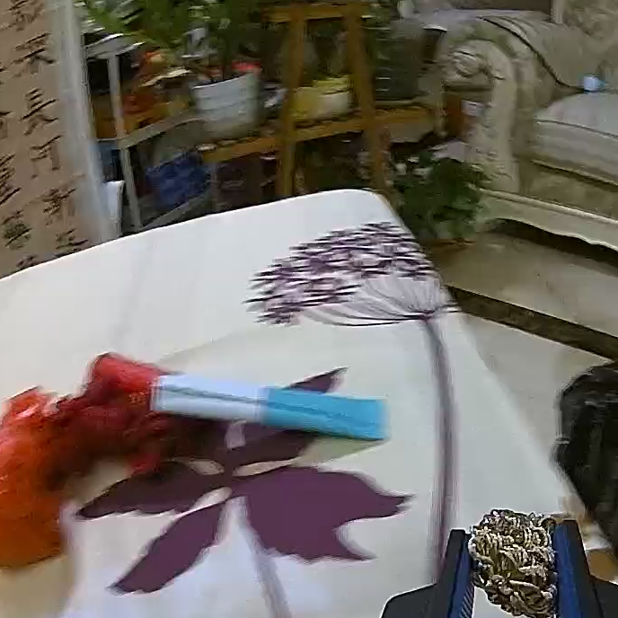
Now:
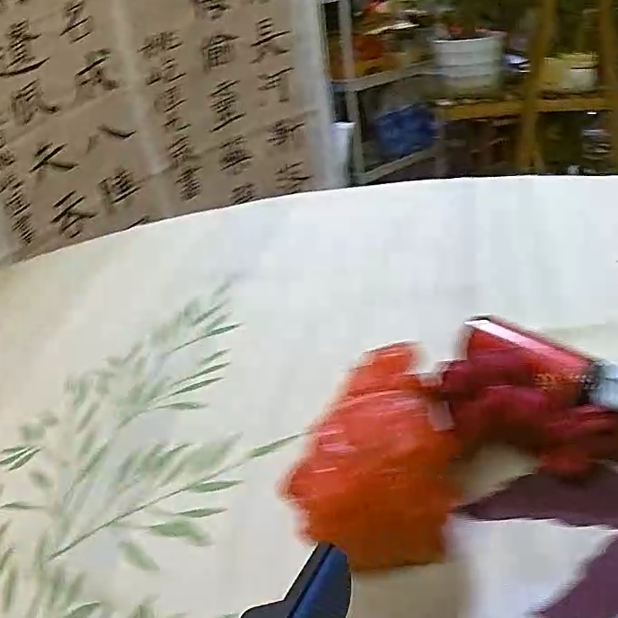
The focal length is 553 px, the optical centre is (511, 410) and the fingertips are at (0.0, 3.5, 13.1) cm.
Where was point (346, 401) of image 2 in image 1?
out of view
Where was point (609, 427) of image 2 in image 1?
[168, 428]
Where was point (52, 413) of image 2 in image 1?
out of view
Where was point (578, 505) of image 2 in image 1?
[155, 497]
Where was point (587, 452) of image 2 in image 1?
[159, 453]
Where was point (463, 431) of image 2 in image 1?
[66, 450]
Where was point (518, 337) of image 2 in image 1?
[123, 366]
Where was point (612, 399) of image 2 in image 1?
[161, 404]
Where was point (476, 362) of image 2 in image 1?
[77, 393]
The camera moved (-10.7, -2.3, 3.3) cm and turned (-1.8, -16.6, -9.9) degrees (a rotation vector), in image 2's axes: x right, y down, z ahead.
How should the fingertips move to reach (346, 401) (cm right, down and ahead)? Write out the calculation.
Same point in image 1: out of view, so can't triangulate
Depth by eye ≈ 16.1 cm
Right of the camera ≈ -5.0 cm
Down from the camera ≈ -0.3 cm
From the fingertips = (right, down, depth) - fingertips = (-5.0, -0.3, 16.1) - (0.0, 3.5, 13.1) = (-5.0, -3.8, 3.0) cm
Would the fingertips close on that exact spot? no
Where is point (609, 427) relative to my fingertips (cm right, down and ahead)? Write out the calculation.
Same point in image 1: (168, 428)
Lens distortion: too large to triangulate
Depth by eye ≈ 18.2 cm
Right of the camera = (x - centre x) * depth / focal length = (609 - 511) * 18.2 / 553 = 3.2 cm
Down from the camera = (y - centre y) * depth / focal length = (427 - 410) * 18.2 / 553 = 0.6 cm
From the fingertips = (right, down, depth) - fingertips = (3.2, 0.6, 18.2) - (0.0, 3.5, 13.1) = (3.2, -2.9, 5.1) cm
Would the fingertips close on that exact spot? no
